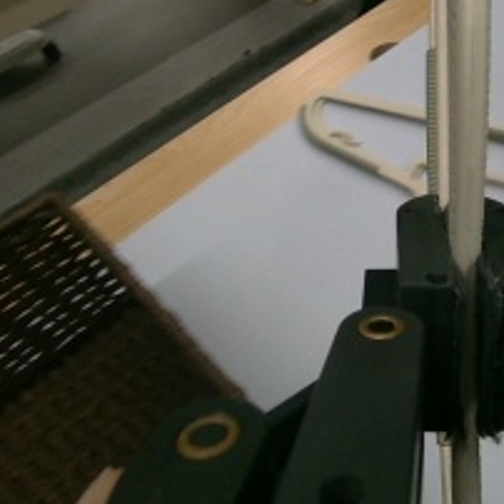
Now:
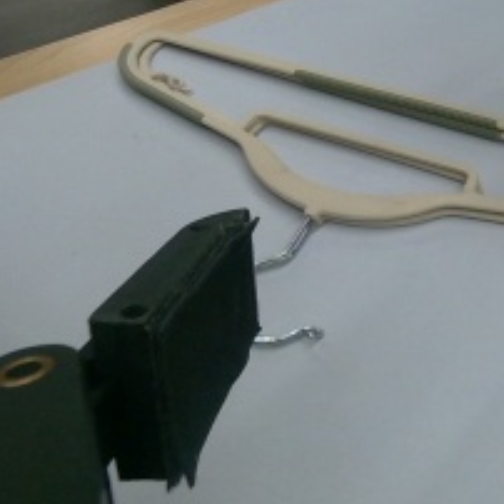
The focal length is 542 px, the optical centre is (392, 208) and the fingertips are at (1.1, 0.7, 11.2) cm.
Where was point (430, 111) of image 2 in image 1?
out of view
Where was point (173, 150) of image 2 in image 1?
[363, 198]
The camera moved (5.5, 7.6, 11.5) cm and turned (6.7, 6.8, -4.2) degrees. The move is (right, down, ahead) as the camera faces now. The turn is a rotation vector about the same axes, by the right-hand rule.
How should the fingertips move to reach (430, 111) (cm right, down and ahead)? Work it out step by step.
Same point in image 1: out of view, so can't triangulate
Depth by eye: about 36.9 cm
Right of the camera = (x - centre x) * depth / focal length = (430 - 392) * 36.9 / 542 = 2.6 cm
Down from the camera = (y - centre y) * depth / focal length = (111 - 208) * 36.9 / 542 = -6.6 cm
From the fingertips = (right, down, depth) - fingertips = (2.6, -6.6, 36.9) - (1.1, 0.7, 11.2) = (1.5, -7.3, 25.7) cm
Would the fingertips close on that exact spot? no
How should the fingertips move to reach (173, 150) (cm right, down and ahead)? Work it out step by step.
Same point in image 1: (363, 198)
Lens distortion: small
Without the rotation = (363, 198) rotated by (-6.7, -6.8, 4.2) degrees = (296, 257)
Disparity in x = 296 - 173 = 123 px
Pixels from centre = 296 - 392 = -96 px
Depth = (focal length * move right - pixels from centre * move ahead) / disparity = (542 * 5.5 - (-96) * 11.5) / 123 = (2981 - (-1104)) / 123 = 4085 / 123 = 33.2 cm
Right of the camera = (x - centre x) * depth / focal length = (173 - 392) * 33.2 / 542 = -13.4 cm
Down from the camera = (y - centre y) * depth / focal length = (150 - 208) * 33.2 / 542 = -3.6 cm
From the fingertips = (right, down, depth) - fingertips = (-13.4, -3.6, 33.2) - (1.1, 0.7, 11.2) = (-14.5, -4.3, 22.0) cm
Would the fingertips close on that exact spot? no
